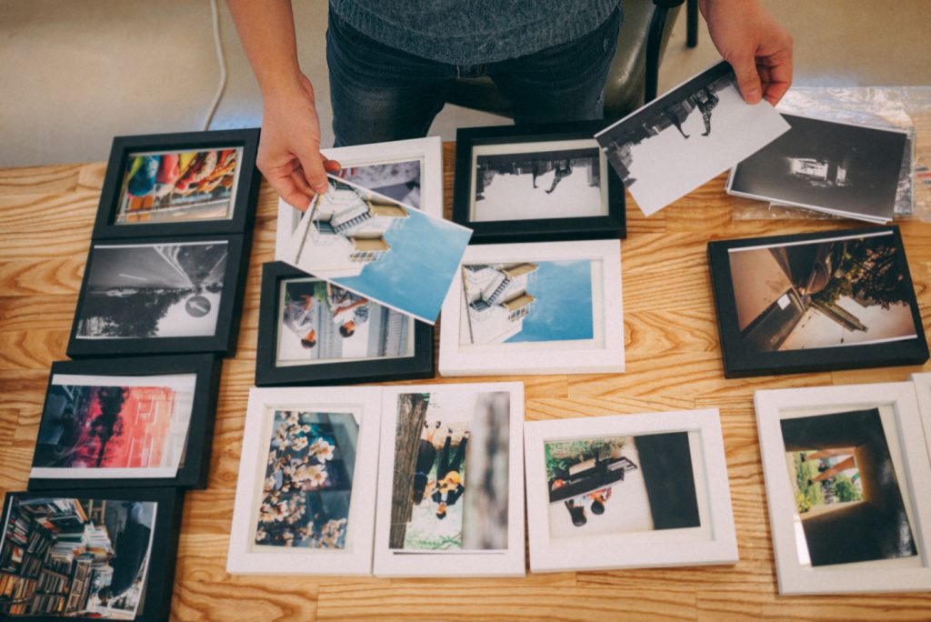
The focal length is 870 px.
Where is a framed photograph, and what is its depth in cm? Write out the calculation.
Location: (628, 493)
Edges: (528, 493), (729, 491)
Size in the image = sqrt((729 - 528)**2 + (493 - 491)**2) = 201 px
Actual size ~ 20.6 cm
Depth = focal length * actual size / size in the image = 870 * 20.6 / 201 = 89.2 cm
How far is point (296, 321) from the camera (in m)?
1.001
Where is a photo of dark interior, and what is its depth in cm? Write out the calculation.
Location: (875, 484)
Edges: (828, 416), (871, 558)
Size in the image = sqrt((871 - 828)**2 + (558 - 416)**2) = 148 px
Actual size ~ 14.8 cm
Depth = focal length * actual size / size in the image = 870 * 14.8 / 148 = 87.0 cm
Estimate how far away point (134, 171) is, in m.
1.103
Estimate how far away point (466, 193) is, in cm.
102.0
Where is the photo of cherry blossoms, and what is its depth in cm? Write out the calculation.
Location: (307, 480)
Edges: (295, 546), (320, 413)
Size in the image = sqrt((320 - 295)**2 + (546 - 413)**2) = 135 px
Actual size ~ 14.6 cm
Depth = focal length * actual size / size in the image = 870 * 14.6 / 135 = 94.1 cm
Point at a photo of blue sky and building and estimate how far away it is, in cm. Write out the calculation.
Location: (527, 302)
Edges: (465, 306), (591, 297)
Size in the image = sqrt((591 - 465)**2 + (306 - 297)**2) = 126 px
Actual size ~ 14.1 cm
Depth = focal length * actual size / size in the image = 870 * 14.1 / 126 = 97.4 cm
